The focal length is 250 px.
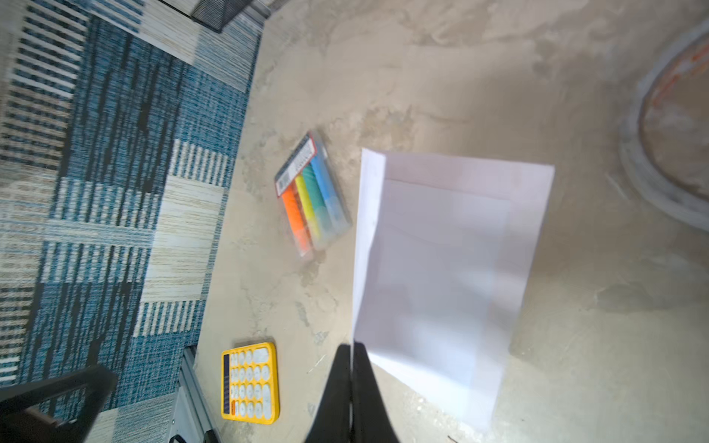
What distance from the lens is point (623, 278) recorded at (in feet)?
0.425

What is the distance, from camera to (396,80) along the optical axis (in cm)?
24.9

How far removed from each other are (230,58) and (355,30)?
38.1 cm

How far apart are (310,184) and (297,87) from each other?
17.6cm

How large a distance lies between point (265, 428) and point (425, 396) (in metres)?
0.250

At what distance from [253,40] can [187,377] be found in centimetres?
71.9

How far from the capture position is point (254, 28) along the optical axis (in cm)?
56.3

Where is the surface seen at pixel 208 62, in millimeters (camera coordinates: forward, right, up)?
(517, -305, 310)

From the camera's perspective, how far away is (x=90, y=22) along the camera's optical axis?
15.66 inches

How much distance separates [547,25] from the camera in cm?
16.6

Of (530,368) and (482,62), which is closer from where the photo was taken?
(530,368)

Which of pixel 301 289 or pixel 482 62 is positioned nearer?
pixel 482 62

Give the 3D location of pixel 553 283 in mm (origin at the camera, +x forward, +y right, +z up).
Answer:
(148, 115, -33)

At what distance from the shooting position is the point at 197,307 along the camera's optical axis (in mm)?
591

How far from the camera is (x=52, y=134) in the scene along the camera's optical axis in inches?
15.45

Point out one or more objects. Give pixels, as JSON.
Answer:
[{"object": "letter", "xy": [443, 268]}]

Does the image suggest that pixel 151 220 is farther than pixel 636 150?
Yes

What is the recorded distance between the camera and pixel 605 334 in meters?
0.132
